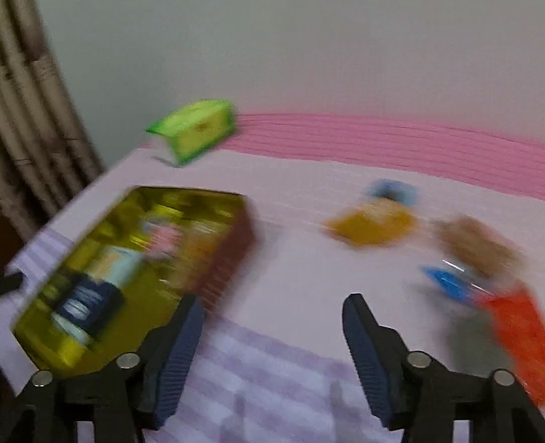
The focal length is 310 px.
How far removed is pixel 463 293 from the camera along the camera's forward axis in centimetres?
19.0

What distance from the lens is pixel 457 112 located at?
0.38m

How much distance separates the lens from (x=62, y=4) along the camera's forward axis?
1.854 ft

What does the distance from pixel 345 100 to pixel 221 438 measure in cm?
48.4

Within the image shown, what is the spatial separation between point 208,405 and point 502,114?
19.84 inches

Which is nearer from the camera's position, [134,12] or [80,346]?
[80,346]

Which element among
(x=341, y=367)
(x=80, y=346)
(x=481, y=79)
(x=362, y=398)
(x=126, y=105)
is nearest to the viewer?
(x=362, y=398)

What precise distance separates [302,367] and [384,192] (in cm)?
18.5

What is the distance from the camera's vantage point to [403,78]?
0.40m

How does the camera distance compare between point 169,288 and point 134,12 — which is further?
point 134,12

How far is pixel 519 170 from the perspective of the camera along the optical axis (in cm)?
29.7

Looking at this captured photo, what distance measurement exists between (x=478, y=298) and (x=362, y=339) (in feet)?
0.53

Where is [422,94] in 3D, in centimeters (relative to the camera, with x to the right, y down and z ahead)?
(22.5, -19.0, 39.8)

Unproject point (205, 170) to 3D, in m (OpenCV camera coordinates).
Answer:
(-0.099, -0.075, 0.444)

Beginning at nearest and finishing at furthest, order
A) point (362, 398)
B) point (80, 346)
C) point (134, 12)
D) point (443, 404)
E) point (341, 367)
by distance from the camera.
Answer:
point (443, 404) → point (362, 398) → point (341, 367) → point (80, 346) → point (134, 12)

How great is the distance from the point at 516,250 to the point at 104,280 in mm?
392

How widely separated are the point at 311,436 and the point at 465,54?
46.8cm

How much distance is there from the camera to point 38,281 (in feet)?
1.09

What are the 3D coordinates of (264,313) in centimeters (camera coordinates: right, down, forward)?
(-0.7, 7.4, 24.2)

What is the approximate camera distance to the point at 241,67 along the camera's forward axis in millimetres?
517

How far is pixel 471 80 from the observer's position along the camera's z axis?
1.117 ft

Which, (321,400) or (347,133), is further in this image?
(347,133)

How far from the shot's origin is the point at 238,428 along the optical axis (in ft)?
0.56
